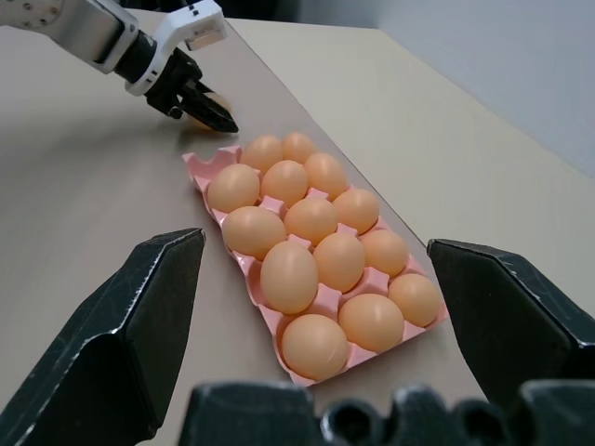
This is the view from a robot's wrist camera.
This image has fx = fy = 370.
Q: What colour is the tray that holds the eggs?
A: Light pink
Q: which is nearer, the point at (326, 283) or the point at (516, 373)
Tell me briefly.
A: Closer: the point at (516, 373)
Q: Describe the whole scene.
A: A tray nearly full of light brown eggs rests on a pale tabletop, with an empty spot at one corner. A white and black robot arm reaches in from the upper left, its dark gripper at a rounded, egg-coloured object. The black jaws of the gripper near the camera frame the view on both sides.
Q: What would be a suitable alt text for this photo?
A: A tray of eggs sits on a table between dark gripper jaws while another robot arm works nearby.
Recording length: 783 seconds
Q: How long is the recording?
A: The recording is 783 seconds long.
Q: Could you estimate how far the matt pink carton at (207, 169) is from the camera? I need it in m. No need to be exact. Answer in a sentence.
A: The depth is 0.35 m.
